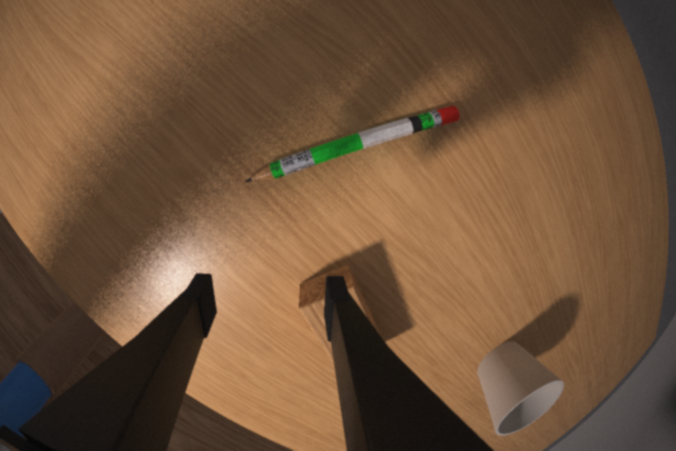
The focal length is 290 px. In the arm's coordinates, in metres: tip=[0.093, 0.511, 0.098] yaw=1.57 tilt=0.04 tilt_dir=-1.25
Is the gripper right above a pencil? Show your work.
Pencil: at (357, 143)
Spot straight below the gripper: (285, 223)
Error right in the image ≈ 0.043 m
Error up in the image ≈ 0.056 m
Image right, in the arm's axes = (cos(yaw), sin(yaw)) = (cos(1.57), sin(1.57)) = (0.001, 1.000)
Image up, in the arm's axes = (-sin(yaw), cos(yaw)) = (-1.000, 0.001)
Move = error right · image right + error up · image up = 0.043 · (0.001, 1.000) + 0.056 · (-1.000, 0.001) = (-0.056, 0.043) m
Target = tip + move = (0.093, 0.511) + (-0.056, 0.043) = (0.037, 0.554) m
Length of the move = √((-0.056)² + 0.043²) = 0.071 m
Lined up (within 0.02 m)? 0.071 ≥ 0.02, so no
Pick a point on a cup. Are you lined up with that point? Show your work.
Cup: at (514, 383)
Spot straight below the gripper: (285, 223)
Error right in the image ≈ 0.206 m
Error up in the image ≈ -0.127 m
Image right, in the arm's axes = (cos(yaw), sin(yaw)) = (cos(1.57), sin(1.57)) = (0.001, 1.000)
Image up, in the arm's axes = (-sin(yaw), cos(yaw)) = (-1.000, 0.001)
Move = error right · image right + error up · image up = 0.206 · (0.001, 1.000) + (-0.127) · (-1.000, 0.001) = (0.127, 0.206) m
Target = tip + move = (0.093, 0.511) + (0.127, 0.206) = (0.220, 0.717) m
Length of the move = √(0.127² + 0.206²) = 0.242 m
Lined up (within 0.02 m)? 0.242 ≥ 0.02, so no
